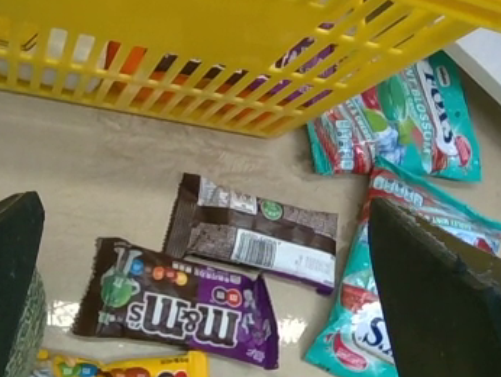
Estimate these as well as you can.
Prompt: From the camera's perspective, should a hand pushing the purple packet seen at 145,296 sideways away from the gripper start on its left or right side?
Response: right

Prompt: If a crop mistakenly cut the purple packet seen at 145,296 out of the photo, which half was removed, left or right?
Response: left

